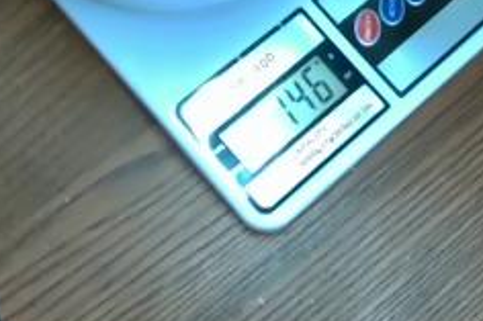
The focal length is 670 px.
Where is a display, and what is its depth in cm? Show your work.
Location: (308, 93)
Edges: (235, 154), (331, 71)
Span in pixels = sqrt((331 - 235)^2 + (154 - 71)^2) = 127 px
Real span: about 5.1 cm
Distance from the camera = focal length * real span / span in pixels = 670 * 5.1 / 127 = 26.9 cm
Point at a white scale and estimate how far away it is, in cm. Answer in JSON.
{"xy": [283, 56], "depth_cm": 27.1}
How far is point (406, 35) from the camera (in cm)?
28.1
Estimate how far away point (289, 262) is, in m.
0.263
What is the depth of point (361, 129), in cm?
26.7
